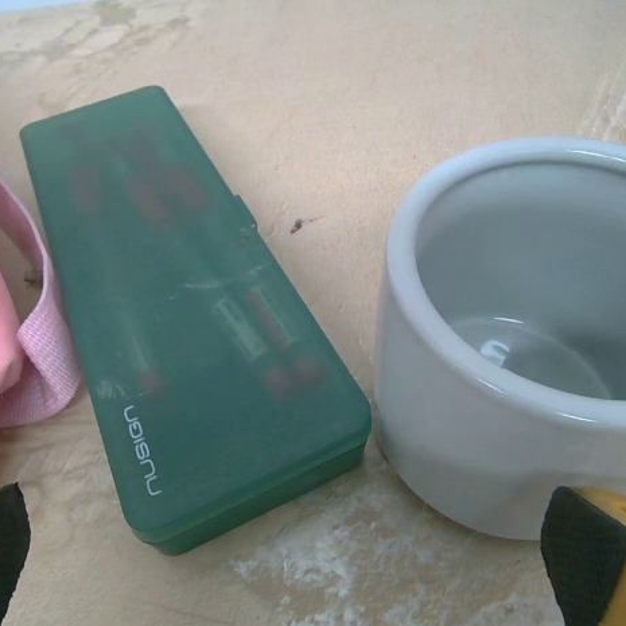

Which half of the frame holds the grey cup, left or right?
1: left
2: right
2

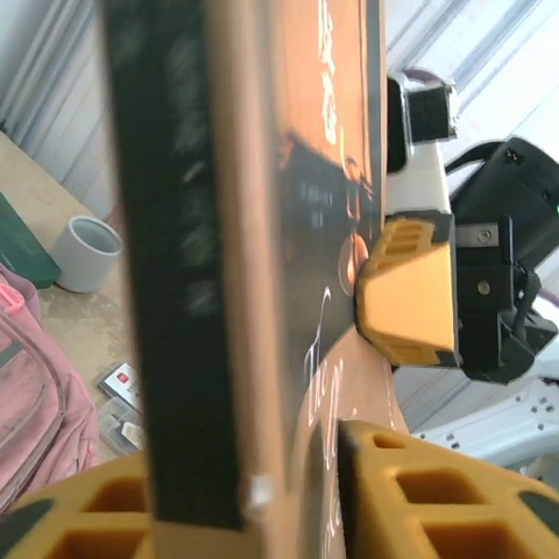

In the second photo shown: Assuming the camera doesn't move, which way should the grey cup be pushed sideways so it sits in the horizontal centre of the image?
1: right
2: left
1

